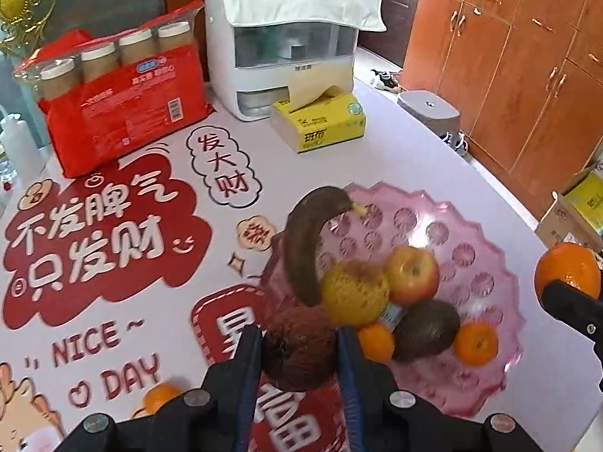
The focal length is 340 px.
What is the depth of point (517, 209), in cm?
156.7
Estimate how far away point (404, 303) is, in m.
0.338
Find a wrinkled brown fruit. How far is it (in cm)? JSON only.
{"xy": [298, 353], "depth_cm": 10.9}
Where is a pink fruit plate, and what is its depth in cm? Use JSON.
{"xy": [469, 236], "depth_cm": 36.4}
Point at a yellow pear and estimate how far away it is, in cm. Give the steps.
Pixel: (354, 291)
Opposite edges: (320, 289), (389, 297)
Span in the image = √((389 - 320)² + (297 - 289)²) = 69 px
Actual span ≈ 6.7 cm
Distance from the camera = focal length × actual span / span in the image = 340 × 6.7 / 69 = 33.0 cm
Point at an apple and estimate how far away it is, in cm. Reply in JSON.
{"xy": [413, 272], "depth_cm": 33.4}
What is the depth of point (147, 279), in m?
0.373
